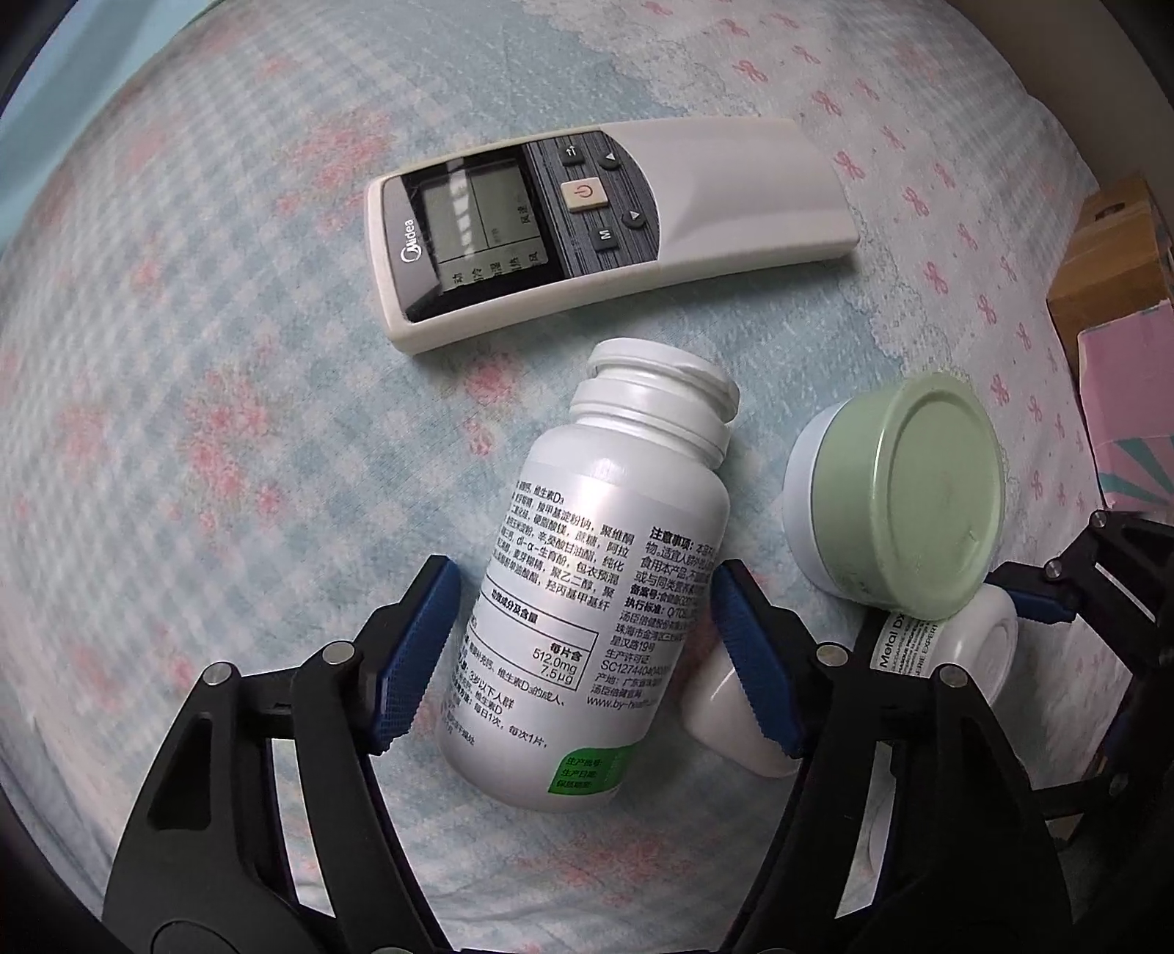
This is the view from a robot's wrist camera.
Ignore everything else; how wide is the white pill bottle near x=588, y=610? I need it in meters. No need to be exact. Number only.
0.05
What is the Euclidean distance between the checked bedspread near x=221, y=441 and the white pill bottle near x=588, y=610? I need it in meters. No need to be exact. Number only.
0.13
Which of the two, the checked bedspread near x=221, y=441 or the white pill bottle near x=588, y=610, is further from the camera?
checked bedspread
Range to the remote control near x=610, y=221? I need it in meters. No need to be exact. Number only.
0.11
